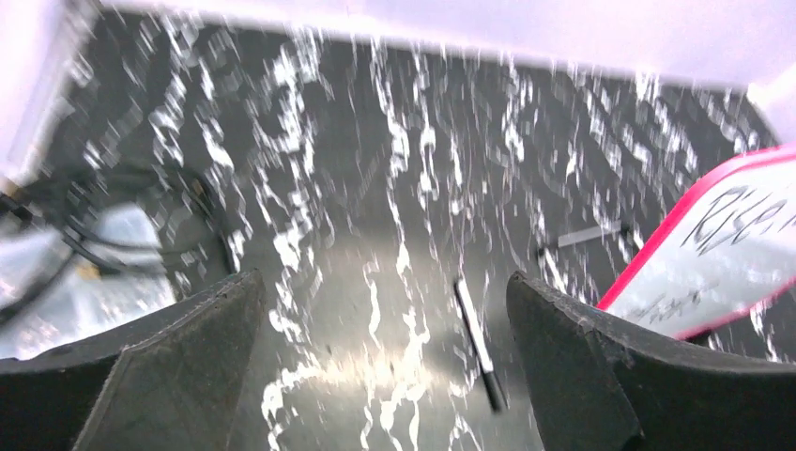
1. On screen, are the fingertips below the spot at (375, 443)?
no
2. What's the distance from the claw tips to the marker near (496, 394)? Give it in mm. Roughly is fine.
318
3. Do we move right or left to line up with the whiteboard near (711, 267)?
right
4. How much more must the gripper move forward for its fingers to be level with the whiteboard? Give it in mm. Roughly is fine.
98
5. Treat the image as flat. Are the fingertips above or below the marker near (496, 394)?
above
